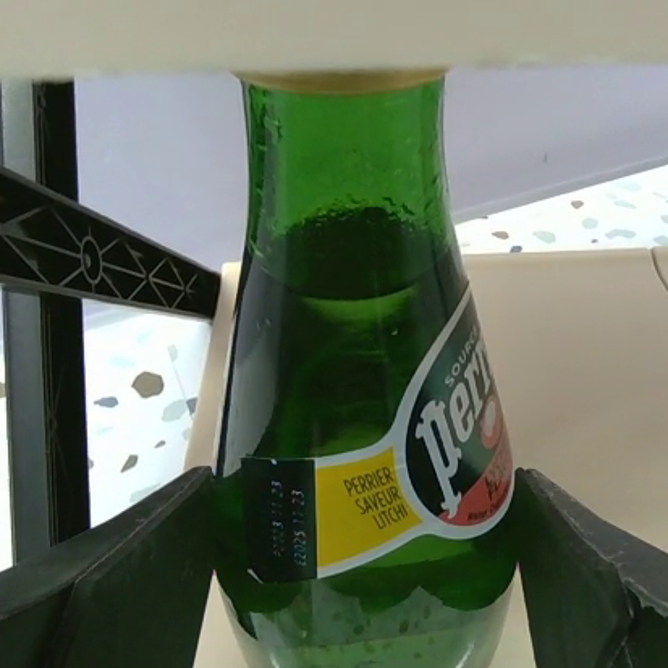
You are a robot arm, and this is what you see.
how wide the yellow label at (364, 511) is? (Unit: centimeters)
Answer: Something like 1.4 cm.
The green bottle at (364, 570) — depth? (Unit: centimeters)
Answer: Approximately 10.3 cm.
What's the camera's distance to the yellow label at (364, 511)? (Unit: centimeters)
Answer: Estimated at 9.8 cm.
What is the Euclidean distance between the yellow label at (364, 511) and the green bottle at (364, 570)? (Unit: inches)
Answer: Around 0.5 in.
